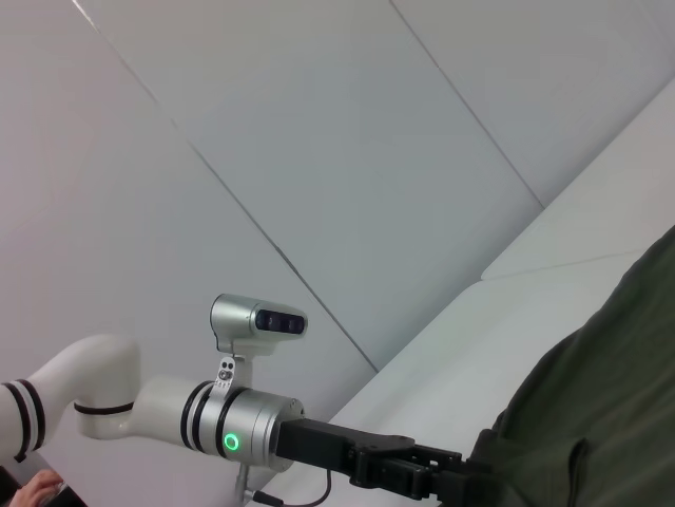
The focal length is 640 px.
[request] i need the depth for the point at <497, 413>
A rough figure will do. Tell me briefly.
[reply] The point at <497, 413> sits about 56 centimeters away.
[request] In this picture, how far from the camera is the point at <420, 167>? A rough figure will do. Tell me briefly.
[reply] Estimated at 101 centimeters.
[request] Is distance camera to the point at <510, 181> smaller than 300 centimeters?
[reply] yes
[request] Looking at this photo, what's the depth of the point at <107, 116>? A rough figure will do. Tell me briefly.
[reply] Roughly 88 centimeters.
